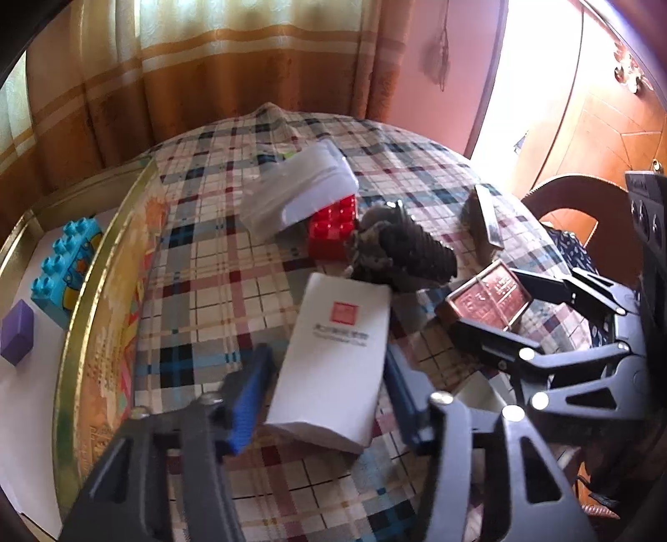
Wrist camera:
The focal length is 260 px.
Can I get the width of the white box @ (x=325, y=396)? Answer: around 0.040 m
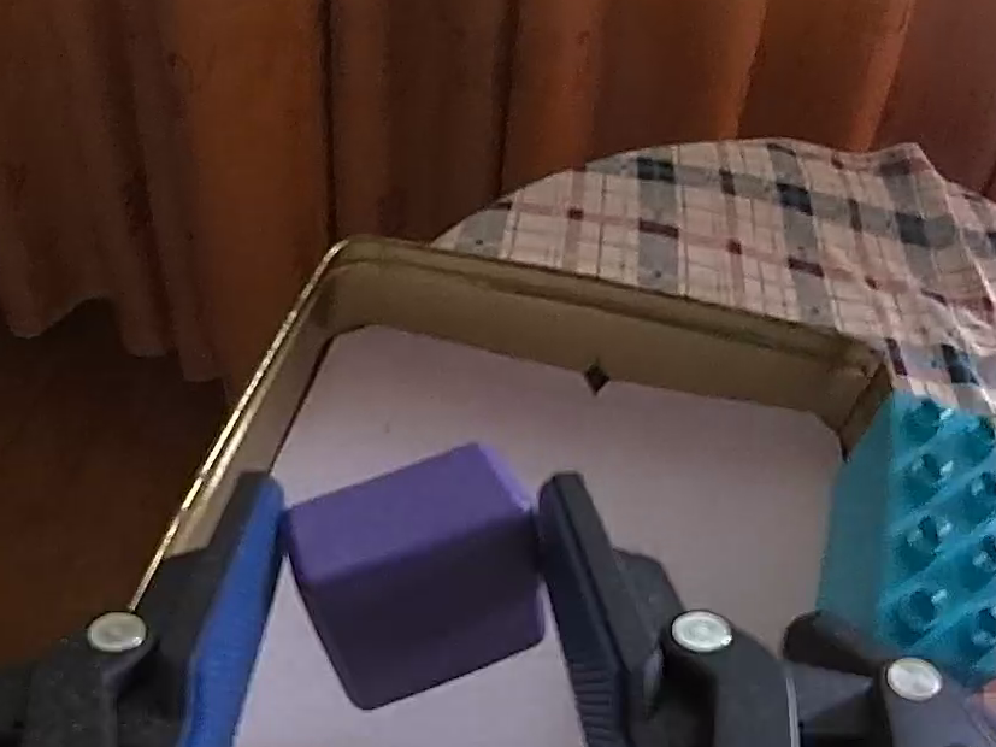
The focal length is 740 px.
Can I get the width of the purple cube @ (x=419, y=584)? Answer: around 0.037 m
